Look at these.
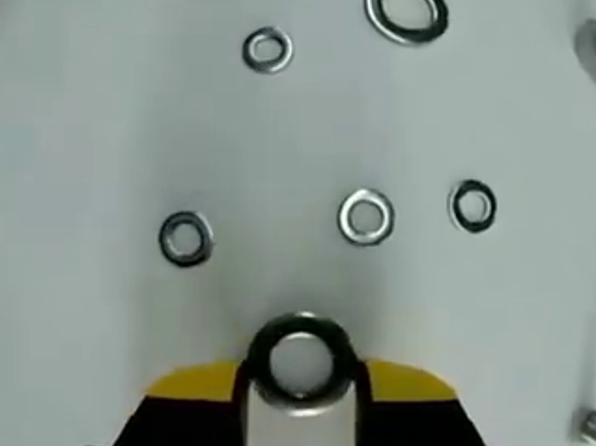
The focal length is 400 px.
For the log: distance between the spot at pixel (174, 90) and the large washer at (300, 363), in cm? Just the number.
10.9
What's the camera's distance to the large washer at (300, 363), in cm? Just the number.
12.9
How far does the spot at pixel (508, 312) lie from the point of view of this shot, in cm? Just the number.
13.1
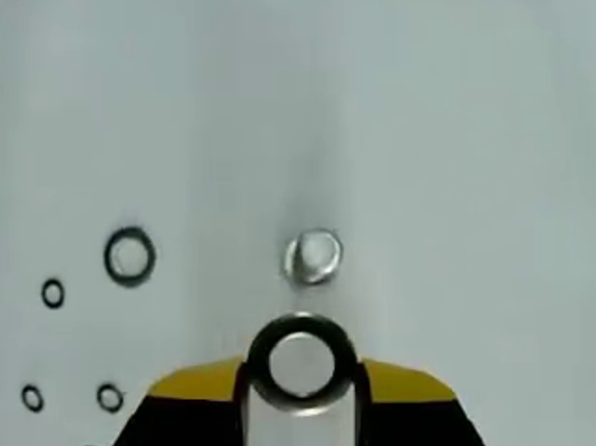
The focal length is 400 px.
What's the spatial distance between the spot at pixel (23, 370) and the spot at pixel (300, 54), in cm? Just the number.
27.7
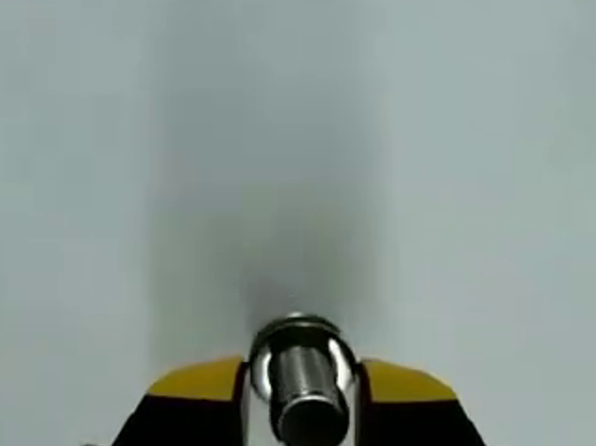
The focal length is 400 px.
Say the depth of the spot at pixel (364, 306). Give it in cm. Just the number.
15.3
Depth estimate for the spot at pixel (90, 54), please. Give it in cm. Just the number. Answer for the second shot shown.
23.7
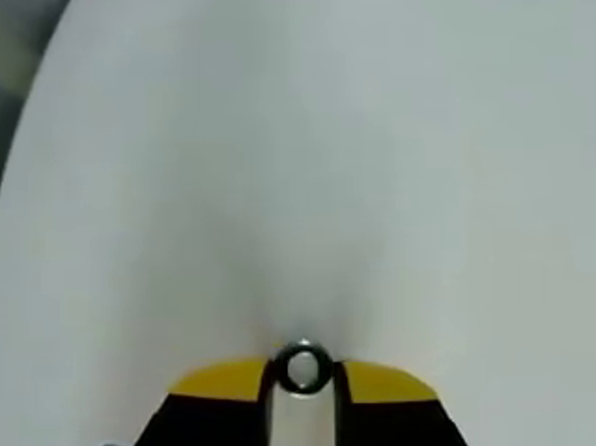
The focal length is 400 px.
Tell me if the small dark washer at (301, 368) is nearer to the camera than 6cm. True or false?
False.
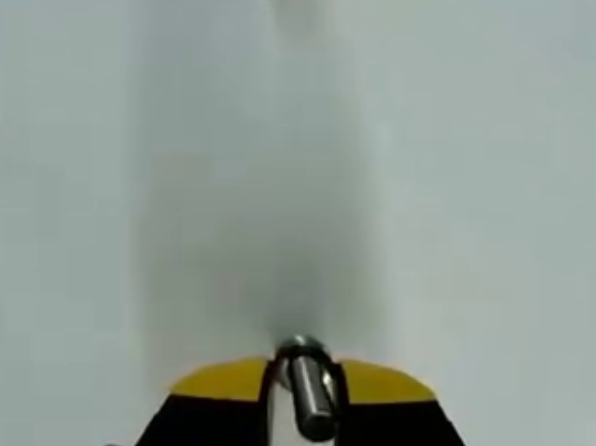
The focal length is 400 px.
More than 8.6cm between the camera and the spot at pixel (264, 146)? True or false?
True.
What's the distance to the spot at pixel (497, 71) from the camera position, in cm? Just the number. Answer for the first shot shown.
14.0
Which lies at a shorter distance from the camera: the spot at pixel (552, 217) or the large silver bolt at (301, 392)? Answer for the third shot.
large silver bolt at (301, 392)
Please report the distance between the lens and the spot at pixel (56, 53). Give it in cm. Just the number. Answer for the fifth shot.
14.2
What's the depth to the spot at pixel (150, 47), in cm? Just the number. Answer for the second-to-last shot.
14.9
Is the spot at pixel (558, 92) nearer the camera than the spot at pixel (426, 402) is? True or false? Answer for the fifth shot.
False.
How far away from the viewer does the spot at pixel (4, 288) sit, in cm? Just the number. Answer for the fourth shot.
12.7
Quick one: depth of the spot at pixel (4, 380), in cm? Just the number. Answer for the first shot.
12.9
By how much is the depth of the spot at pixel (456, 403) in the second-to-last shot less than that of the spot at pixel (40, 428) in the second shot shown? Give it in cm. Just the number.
7.2
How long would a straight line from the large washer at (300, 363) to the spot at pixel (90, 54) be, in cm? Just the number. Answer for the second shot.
24.7
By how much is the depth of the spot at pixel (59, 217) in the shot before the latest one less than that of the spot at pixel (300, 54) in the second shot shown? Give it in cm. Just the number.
10.6
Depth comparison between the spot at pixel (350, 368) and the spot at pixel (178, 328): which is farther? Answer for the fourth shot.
spot at pixel (178, 328)
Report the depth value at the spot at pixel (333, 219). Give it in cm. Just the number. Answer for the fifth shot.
14.3
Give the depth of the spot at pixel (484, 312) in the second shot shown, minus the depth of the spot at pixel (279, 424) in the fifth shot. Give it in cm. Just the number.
8.0
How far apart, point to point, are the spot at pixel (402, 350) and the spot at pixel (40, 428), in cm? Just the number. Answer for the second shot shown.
23.6
